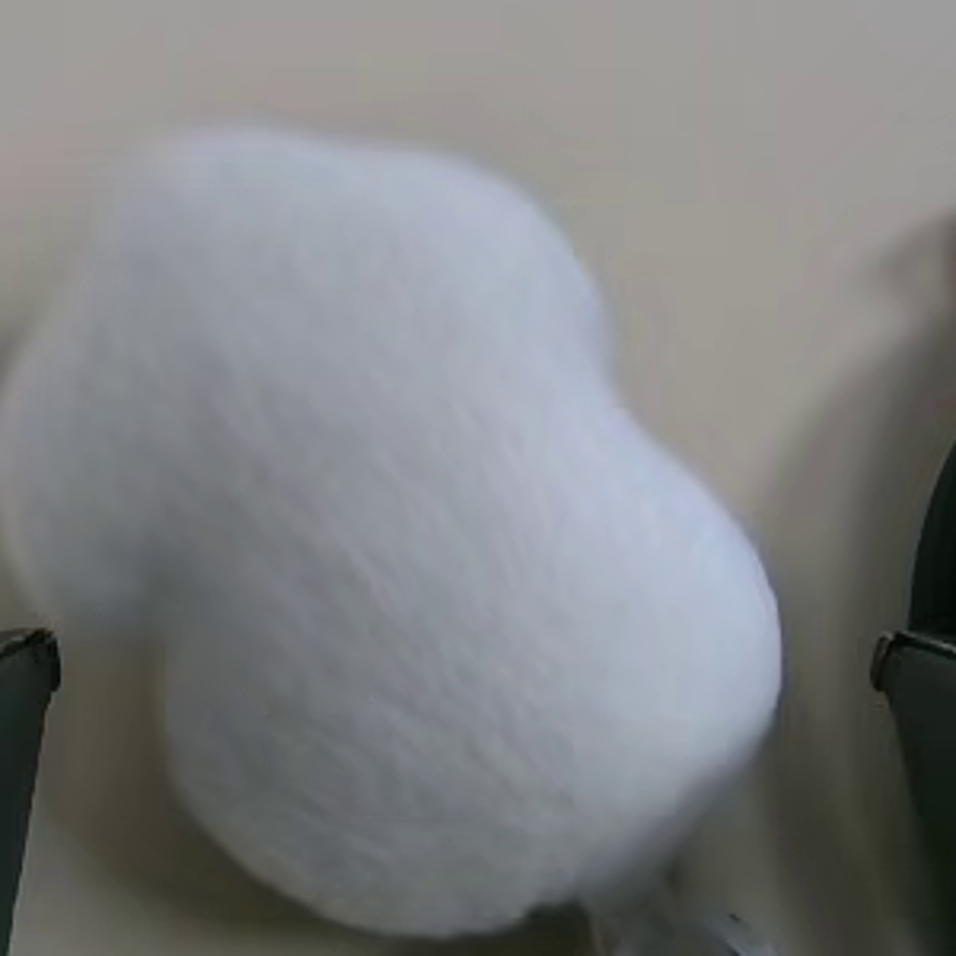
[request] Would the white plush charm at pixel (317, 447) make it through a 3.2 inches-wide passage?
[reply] Yes.
